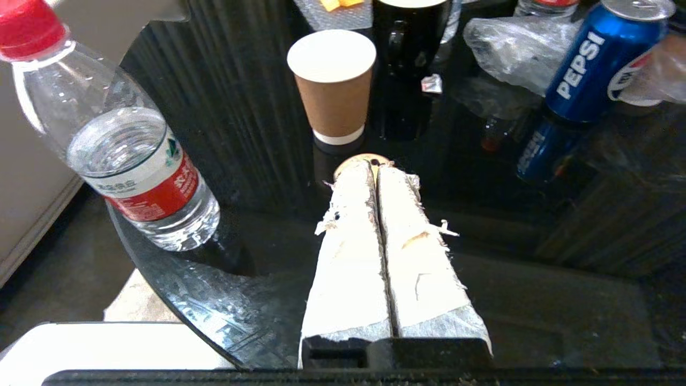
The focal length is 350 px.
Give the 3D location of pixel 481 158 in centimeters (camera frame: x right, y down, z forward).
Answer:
(14.1, -3.6, 35.2)

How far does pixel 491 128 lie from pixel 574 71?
9.3 cm

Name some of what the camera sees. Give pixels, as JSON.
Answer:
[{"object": "die", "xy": [358, 157]}]

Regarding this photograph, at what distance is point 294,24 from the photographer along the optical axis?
1.717 ft

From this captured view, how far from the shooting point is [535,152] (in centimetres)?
35.2

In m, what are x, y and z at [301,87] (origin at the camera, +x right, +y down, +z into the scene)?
(-0.040, -0.099, 0.318)

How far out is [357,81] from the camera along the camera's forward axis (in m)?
0.304

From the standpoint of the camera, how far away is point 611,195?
12.48 inches

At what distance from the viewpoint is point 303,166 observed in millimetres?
361

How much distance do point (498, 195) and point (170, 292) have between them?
0.308m

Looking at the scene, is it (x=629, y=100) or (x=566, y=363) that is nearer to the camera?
(x=566, y=363)

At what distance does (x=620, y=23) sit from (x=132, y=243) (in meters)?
0.480

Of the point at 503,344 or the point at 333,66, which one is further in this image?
the point at 333,66

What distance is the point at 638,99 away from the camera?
0.367 metres

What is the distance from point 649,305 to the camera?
0.260 m

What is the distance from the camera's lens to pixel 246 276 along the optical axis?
0.968ft

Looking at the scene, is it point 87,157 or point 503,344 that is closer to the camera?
point 87,157

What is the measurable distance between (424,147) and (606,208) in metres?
0.175
